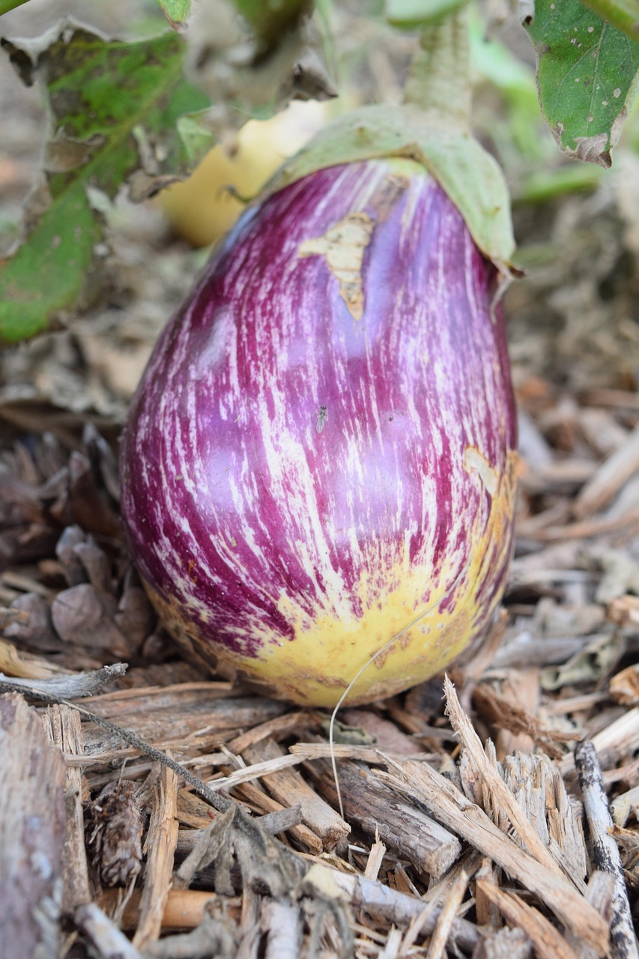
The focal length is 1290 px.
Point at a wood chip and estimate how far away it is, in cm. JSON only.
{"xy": [496, 783], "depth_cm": 29.7}
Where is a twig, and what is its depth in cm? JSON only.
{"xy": [499, 848], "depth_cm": 28.4}
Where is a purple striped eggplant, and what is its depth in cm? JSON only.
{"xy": [329, 443], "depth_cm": 30.5}
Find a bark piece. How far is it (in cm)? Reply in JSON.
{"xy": [73, 798], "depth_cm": 28.1}
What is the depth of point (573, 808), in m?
0.306
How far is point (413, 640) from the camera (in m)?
0.311
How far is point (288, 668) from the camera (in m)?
0.312
